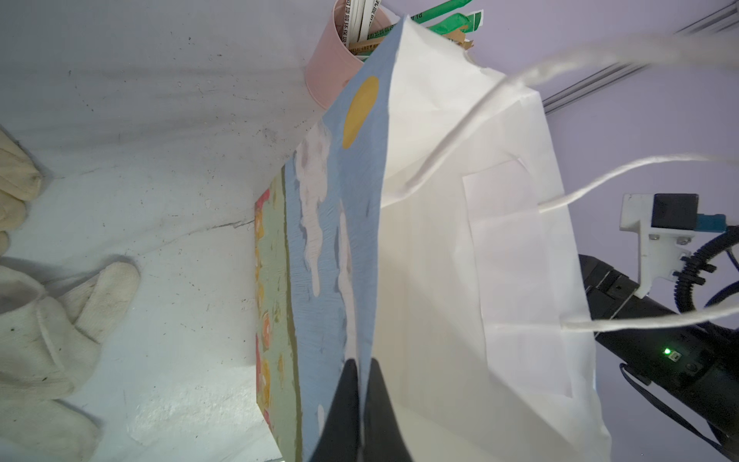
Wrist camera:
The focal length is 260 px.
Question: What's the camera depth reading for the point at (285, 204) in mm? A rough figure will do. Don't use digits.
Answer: One hundred ninety-nine millimetres

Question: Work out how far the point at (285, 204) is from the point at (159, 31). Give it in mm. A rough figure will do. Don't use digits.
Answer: Three hundred six millimetres

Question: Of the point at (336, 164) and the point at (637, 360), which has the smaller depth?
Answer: The point at (336, 164)

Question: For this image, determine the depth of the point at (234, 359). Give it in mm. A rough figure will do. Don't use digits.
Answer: Three hundred seventeen millimetres

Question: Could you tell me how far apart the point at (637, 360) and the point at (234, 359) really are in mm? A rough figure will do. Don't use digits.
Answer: Four hundred three millimetres

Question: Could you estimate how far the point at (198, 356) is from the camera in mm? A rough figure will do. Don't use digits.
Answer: Two hundred ninety-nine millimetres

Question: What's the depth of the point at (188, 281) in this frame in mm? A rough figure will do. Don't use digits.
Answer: Three hundred four millimetres

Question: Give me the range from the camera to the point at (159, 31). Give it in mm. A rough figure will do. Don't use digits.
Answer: Three hundred nineteen millimetres

